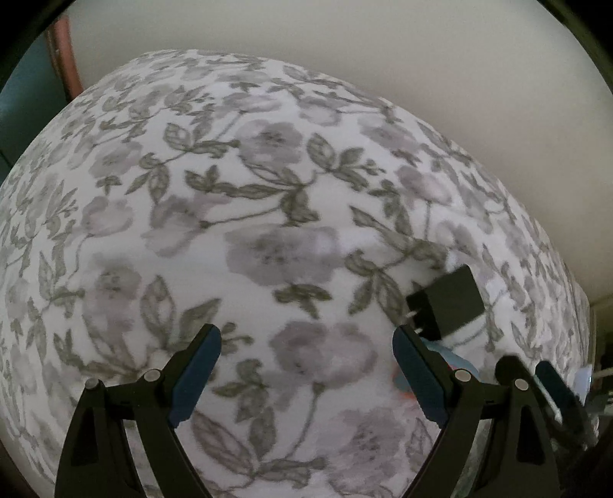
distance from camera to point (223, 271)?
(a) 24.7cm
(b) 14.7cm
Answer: (b)
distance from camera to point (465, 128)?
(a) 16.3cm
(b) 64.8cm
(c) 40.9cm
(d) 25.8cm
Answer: (d)
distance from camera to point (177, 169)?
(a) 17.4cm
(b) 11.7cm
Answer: (a)
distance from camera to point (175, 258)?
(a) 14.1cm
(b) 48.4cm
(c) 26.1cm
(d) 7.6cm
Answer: (a)
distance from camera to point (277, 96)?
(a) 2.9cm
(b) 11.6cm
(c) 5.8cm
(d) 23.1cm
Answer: (d)
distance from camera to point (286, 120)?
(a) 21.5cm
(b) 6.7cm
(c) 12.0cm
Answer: (a)
